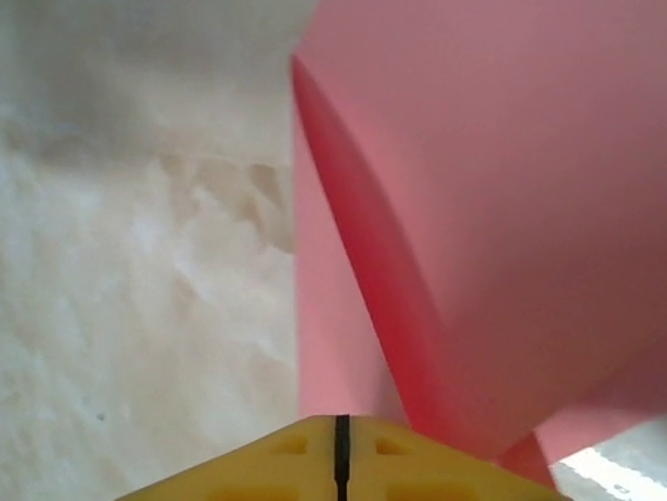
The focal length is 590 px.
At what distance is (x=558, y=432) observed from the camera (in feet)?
0.368

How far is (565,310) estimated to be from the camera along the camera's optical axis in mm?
108

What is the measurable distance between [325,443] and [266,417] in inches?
3.34

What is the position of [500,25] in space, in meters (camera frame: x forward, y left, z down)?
(0.107, -0.031, -0.042)

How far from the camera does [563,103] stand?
10.2cm

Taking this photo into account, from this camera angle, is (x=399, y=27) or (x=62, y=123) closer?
(x=399, y=27)

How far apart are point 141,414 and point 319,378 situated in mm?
82

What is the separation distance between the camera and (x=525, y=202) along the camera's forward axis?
0.109 m

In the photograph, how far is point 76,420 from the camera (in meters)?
0.225

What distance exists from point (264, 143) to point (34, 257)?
0.428 feet

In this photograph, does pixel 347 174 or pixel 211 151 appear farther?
pixel 211 151

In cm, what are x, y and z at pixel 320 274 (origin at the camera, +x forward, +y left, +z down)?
(14.2, 0.3, 0.6)

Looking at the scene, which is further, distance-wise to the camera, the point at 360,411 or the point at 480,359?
the point at 360,411

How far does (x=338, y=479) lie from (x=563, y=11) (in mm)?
85

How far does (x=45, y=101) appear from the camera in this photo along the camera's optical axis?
20.6cm

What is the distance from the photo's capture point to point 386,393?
0.442 feet

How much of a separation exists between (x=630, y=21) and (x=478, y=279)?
54mm

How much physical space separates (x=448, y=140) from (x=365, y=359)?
0.178 ft

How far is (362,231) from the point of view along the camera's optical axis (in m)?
0.132

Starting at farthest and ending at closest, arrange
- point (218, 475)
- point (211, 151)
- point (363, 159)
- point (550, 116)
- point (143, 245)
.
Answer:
point (143, 245), point (211, 151), point (363, 159), point (550, 116), point (218, 475)

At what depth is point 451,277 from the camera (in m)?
0.120

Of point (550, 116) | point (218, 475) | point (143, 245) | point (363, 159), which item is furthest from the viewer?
point (143, 245)

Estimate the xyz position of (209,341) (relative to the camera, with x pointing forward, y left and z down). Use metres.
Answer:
(0.171, 0.036, 0.026)
